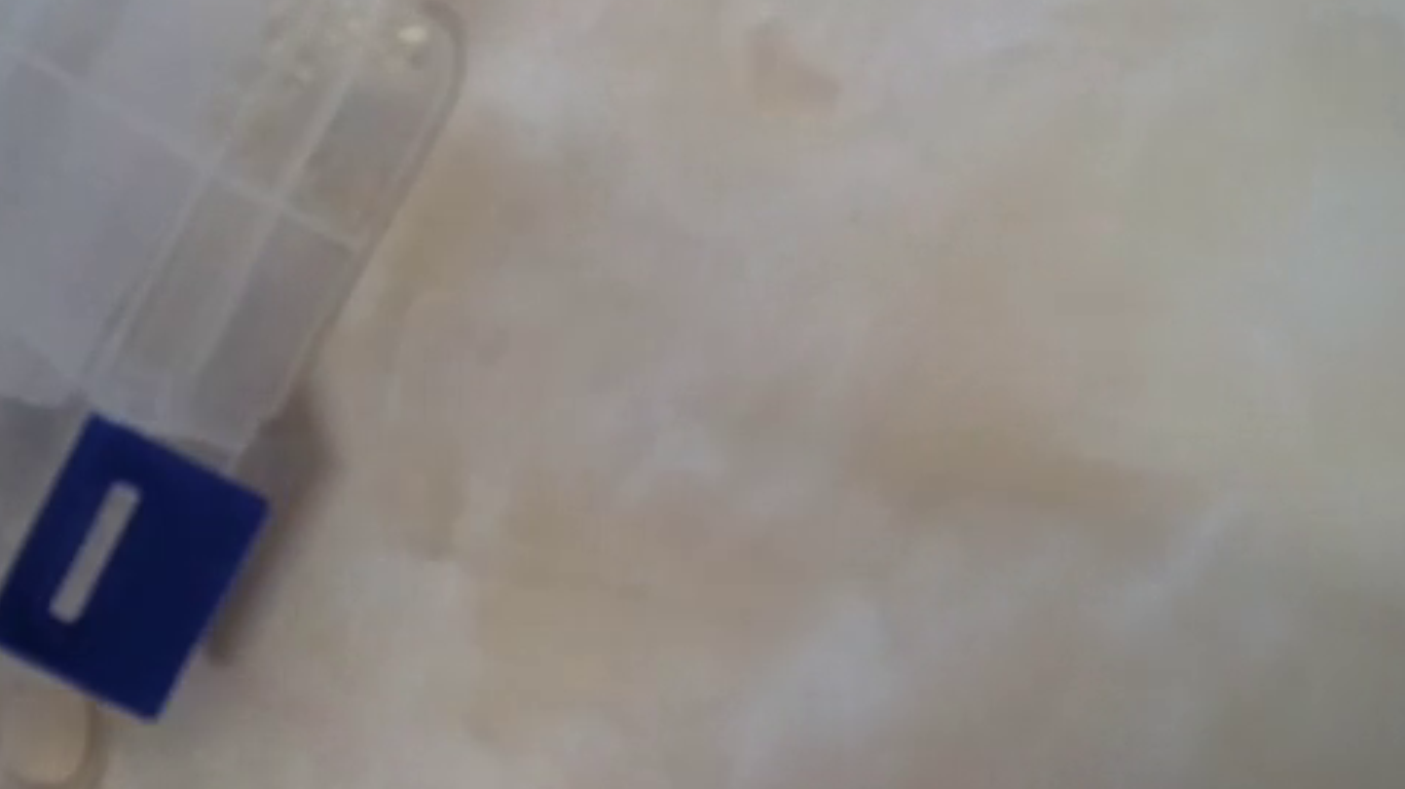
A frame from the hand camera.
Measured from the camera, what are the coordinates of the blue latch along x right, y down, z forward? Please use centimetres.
(-5.3, 1.2, 13.8)
